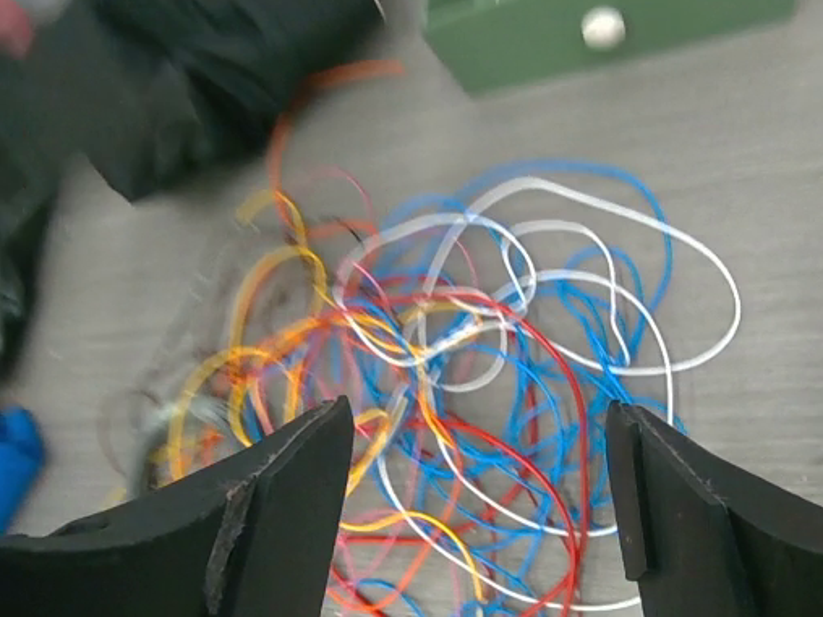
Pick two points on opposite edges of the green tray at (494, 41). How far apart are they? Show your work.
Actual span ≈ 17.0 cm
Opposite edges: (425, 24), (755, 24)
Span in pixels = 755 - 425 = 330 px
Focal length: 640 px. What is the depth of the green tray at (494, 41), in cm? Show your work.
Depth = focal length × actual span / span in pixels = 640 × 17.0 / 330 = 33.0 cm
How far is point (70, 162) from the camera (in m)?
0.54
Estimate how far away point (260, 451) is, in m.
0.11
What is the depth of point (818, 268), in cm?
29.0
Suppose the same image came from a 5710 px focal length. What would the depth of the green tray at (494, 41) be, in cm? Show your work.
Depth = focal length × actual span / span in pixels = 5710 × 17.0 / 330 = 294.2 cm
